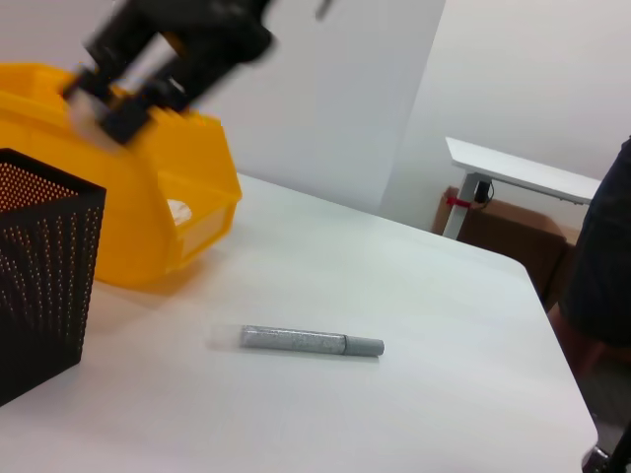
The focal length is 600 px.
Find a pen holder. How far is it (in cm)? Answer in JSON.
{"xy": [51, 211], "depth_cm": 28.4}
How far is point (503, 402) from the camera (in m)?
0.44
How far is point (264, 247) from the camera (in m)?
0.60
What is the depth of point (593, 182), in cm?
224.1
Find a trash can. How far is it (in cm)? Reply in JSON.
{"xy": [172, 184], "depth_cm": 53.3}
